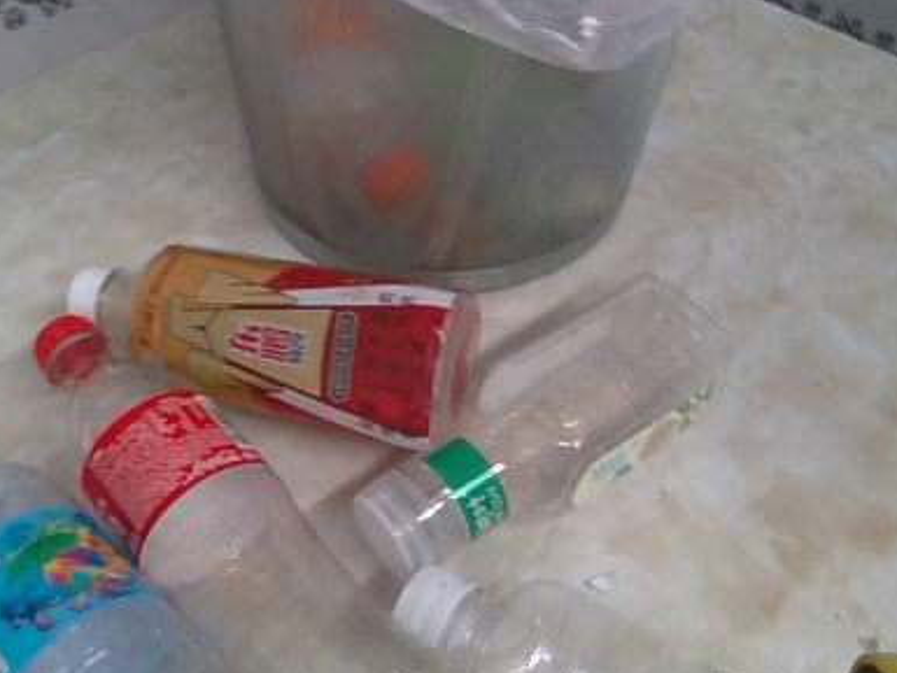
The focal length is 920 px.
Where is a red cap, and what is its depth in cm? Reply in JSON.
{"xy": [68, 348], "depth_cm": 39.6}
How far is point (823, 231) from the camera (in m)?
0.491
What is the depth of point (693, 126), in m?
0.555
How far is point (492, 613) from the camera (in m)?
0.323
